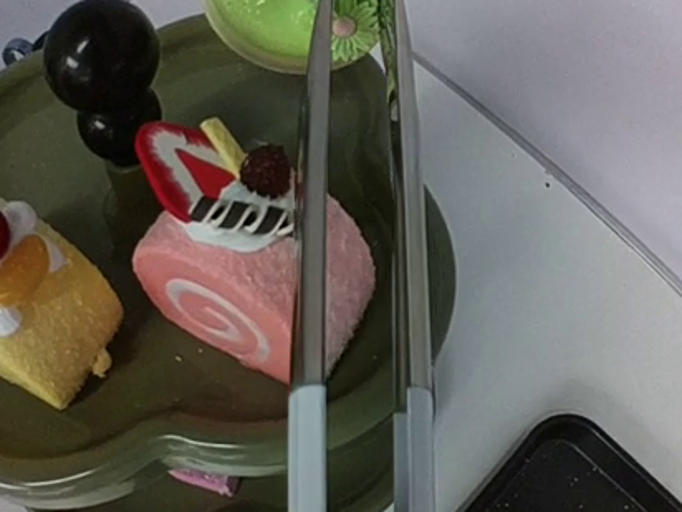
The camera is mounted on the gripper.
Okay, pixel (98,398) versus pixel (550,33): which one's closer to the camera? Closer: pixel (98,398)
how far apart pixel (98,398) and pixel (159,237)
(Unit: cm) They're about 5.3 centimetres apart.
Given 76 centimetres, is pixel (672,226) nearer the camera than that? Yes.
